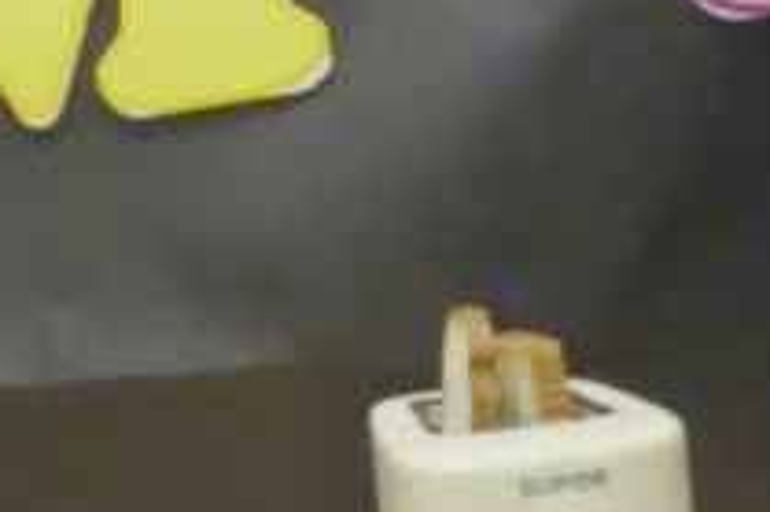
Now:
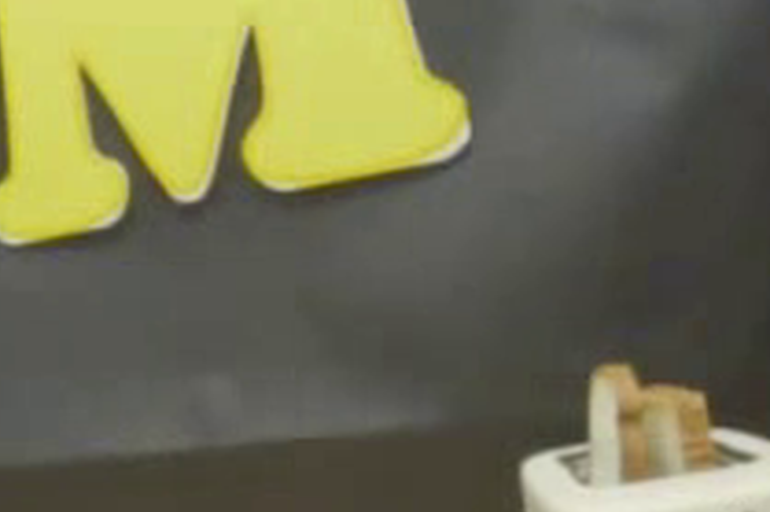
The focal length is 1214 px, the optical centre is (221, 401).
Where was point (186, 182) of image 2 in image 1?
[37, 107]
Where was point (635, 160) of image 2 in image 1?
[500, 99]
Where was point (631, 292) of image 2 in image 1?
[491, 236]
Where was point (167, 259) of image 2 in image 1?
[16, 188]
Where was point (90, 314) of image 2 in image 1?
out of view
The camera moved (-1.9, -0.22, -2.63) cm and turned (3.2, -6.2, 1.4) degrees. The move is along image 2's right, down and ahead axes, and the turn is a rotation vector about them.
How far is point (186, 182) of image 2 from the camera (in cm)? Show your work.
Match in image 1: (37, 107)
Lens distortion: too large to triangulate
Depth by eye ≈ 82.6 cm
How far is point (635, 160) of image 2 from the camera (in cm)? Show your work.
Match in image 1: (500, 99)
Lens distortion: too large to triangulate
Depth by eye ≈ 67.9 cm
